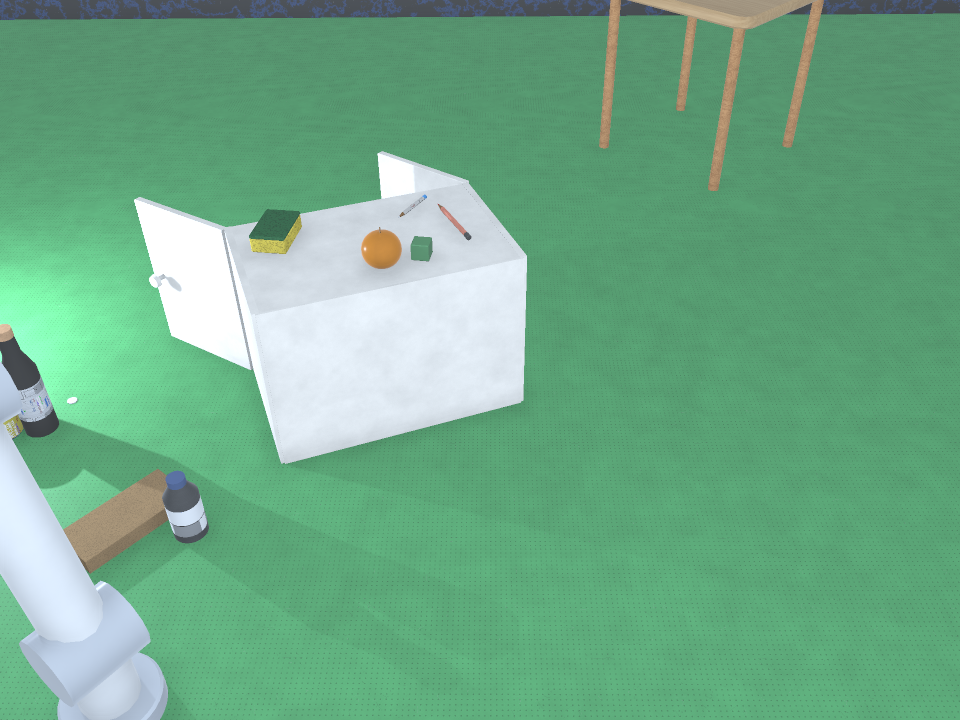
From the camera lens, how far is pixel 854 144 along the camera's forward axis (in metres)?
2.653

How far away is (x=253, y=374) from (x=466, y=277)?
557 millimetres

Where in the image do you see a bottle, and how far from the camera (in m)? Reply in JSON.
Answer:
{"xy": [29, 387], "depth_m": 1.628}

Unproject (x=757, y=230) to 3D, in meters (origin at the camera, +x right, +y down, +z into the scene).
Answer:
(0.697, -0.325, 2.268)

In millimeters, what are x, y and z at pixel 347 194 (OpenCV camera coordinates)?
(-358, -447, 2438)

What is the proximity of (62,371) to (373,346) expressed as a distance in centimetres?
73.7

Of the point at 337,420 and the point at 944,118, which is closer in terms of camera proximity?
the point at 337,420

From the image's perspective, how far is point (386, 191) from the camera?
192.8 cm

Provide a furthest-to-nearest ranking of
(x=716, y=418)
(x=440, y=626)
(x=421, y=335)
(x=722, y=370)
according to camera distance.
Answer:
(x=722, y=370) → (x=716, y=418) → (x=421, y=335) → (x=440, y=626)

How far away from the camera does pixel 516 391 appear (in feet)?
5.698

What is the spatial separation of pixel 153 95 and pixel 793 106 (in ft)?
6.653

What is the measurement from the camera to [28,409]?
1.650m

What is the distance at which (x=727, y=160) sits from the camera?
8.459 ft

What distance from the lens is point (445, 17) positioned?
3603 mm

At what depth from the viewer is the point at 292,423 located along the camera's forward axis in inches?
62.33

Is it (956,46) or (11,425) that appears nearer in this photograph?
(11,425)

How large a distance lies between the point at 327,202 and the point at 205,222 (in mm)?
767

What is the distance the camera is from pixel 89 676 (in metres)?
1.116
